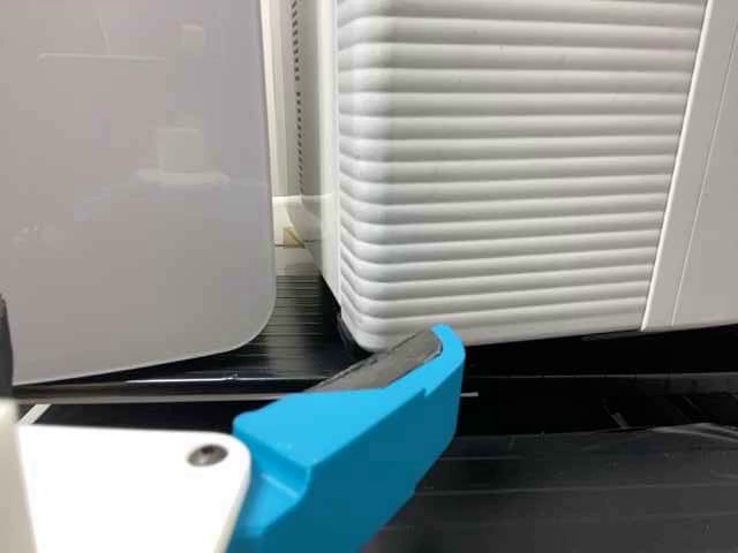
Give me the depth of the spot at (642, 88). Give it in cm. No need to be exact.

about 16 cm

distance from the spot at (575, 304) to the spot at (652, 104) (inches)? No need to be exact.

about 3 in

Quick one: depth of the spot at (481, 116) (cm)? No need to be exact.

about 16 cm

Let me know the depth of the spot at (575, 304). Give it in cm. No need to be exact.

about 19 cm

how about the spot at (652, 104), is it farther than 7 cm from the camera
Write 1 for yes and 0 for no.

1

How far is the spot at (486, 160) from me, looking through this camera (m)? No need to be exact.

about 0.16 m

